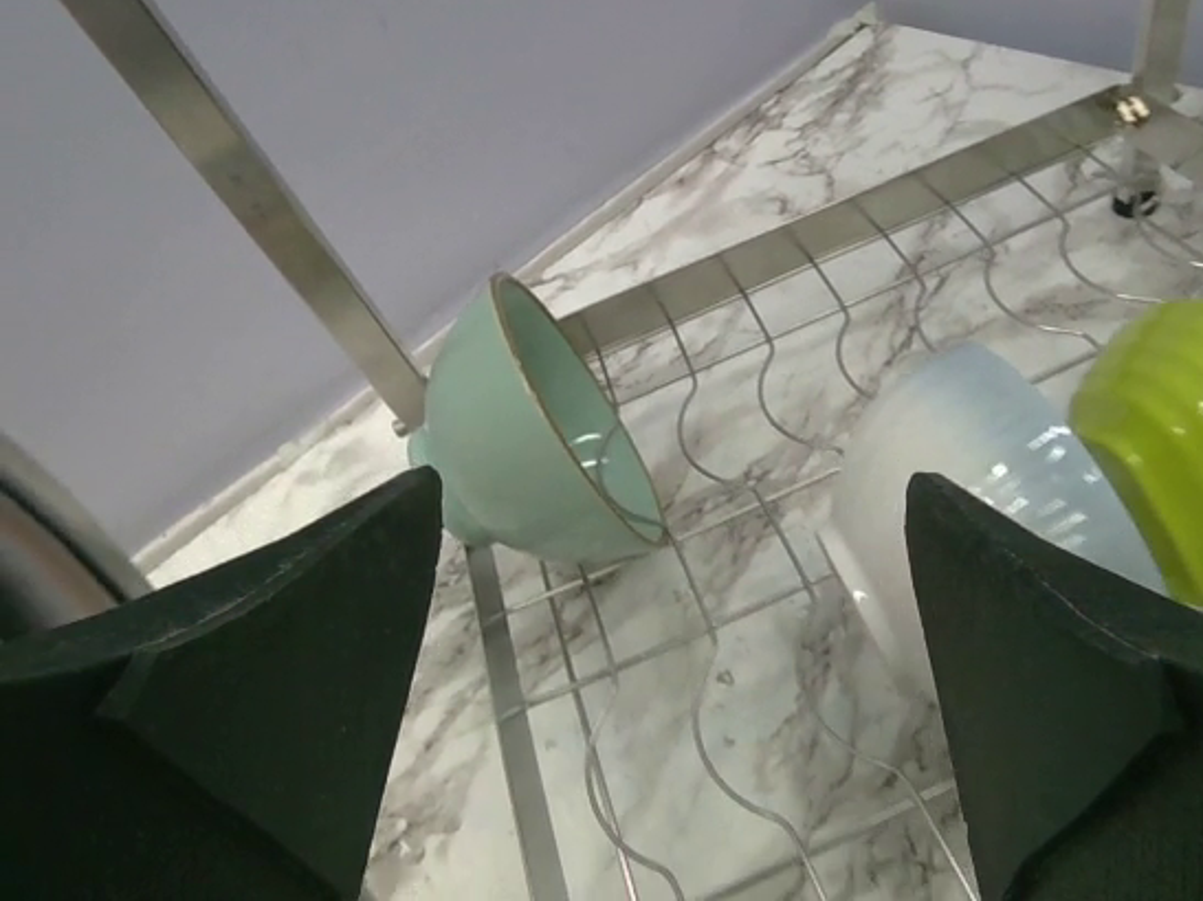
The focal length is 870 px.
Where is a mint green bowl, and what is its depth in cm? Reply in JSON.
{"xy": [539, 466], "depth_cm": 28.5}
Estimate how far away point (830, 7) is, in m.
0.677
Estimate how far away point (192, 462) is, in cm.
48.4
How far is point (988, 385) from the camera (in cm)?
22.4
